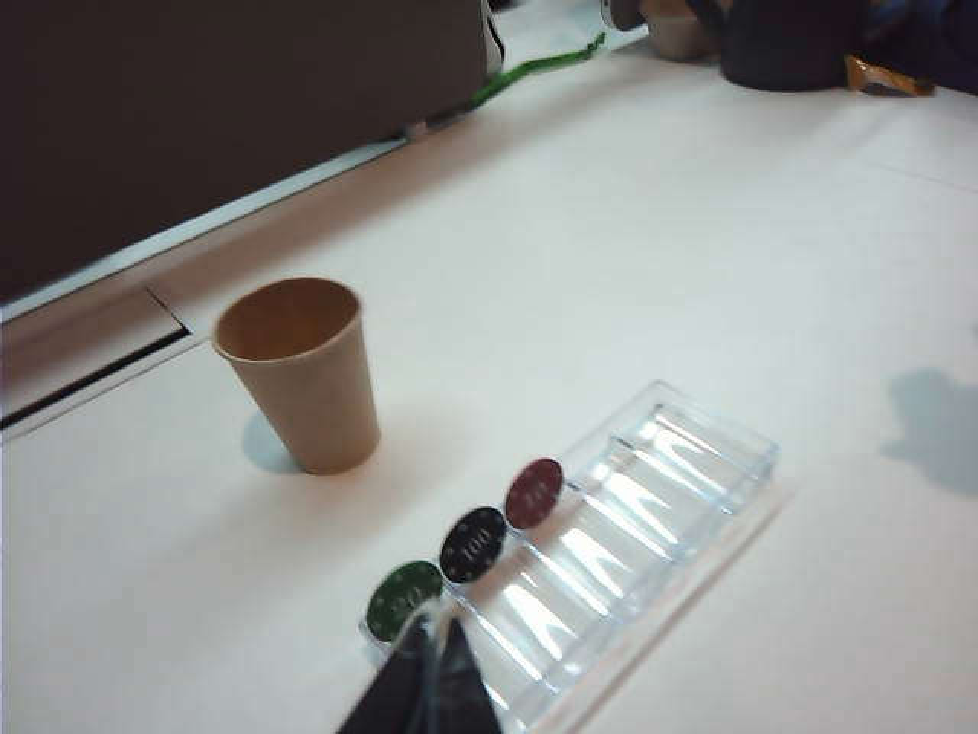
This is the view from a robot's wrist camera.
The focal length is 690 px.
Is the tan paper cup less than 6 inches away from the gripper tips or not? no
